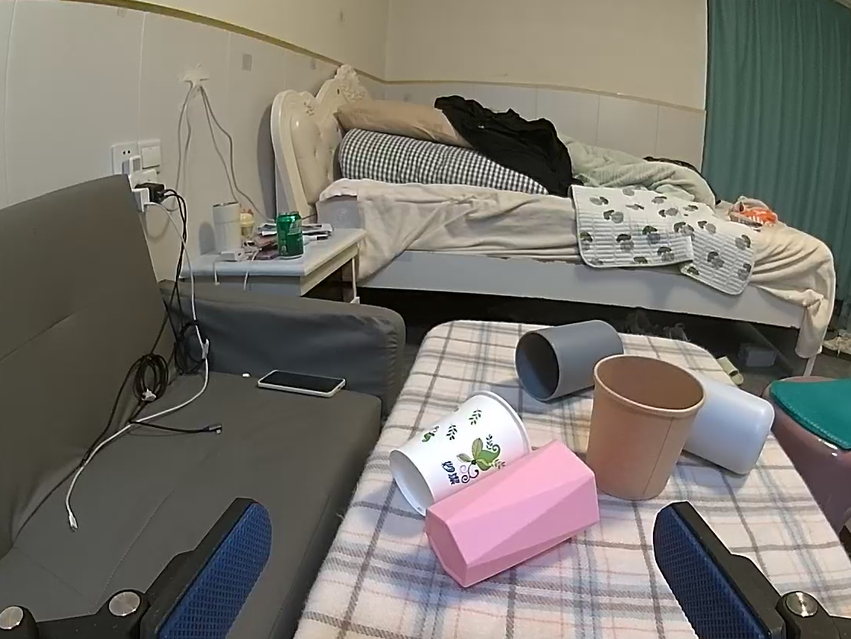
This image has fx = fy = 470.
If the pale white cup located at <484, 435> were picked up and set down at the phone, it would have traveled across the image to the left.
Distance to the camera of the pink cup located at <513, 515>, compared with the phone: closer.
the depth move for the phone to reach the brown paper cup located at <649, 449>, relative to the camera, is closer
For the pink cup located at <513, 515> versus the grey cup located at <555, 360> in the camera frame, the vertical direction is down.
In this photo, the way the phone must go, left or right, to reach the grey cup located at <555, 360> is right.
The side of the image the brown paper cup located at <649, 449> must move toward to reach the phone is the left.
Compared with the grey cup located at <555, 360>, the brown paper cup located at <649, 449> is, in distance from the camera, closer.
